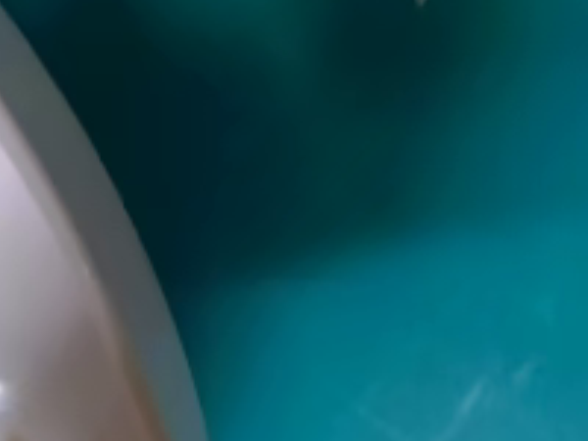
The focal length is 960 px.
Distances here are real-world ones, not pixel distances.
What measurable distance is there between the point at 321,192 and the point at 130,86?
0.028 meters

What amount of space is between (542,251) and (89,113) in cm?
5.9

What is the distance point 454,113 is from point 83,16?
0.047 m

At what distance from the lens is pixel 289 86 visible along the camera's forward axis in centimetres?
11.8

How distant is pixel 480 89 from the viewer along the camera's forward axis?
11.5 cm

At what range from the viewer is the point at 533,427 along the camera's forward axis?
0.129 meters

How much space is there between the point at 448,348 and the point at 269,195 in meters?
0.031

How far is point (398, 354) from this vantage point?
5.03 inches

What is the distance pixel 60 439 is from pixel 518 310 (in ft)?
0.201

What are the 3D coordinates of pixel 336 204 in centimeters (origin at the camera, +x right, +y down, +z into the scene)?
(0.5, -0.2, 12.2)

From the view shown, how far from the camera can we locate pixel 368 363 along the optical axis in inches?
5.07

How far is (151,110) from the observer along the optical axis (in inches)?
4.75

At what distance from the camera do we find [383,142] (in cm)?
11.8

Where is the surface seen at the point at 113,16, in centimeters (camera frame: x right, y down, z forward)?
(-2.2, -2.5, 11.7)

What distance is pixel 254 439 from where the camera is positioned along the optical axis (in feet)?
0.444

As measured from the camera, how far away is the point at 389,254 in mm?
123

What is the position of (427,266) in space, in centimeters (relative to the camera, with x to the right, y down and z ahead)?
(1.7, 0.6, 12.3)

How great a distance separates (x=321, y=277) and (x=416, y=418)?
24 millimetres
